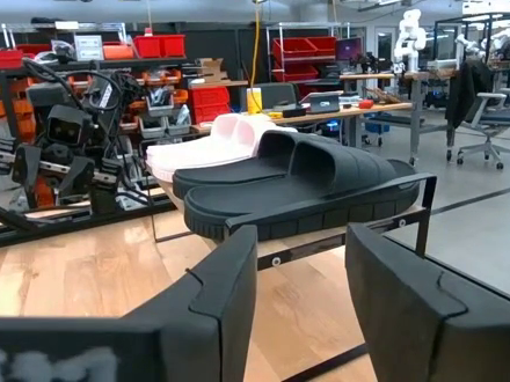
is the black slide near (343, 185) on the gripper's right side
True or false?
true
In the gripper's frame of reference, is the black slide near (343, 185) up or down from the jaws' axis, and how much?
2.0 in down
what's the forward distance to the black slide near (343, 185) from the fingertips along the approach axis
approx. 6.7 in
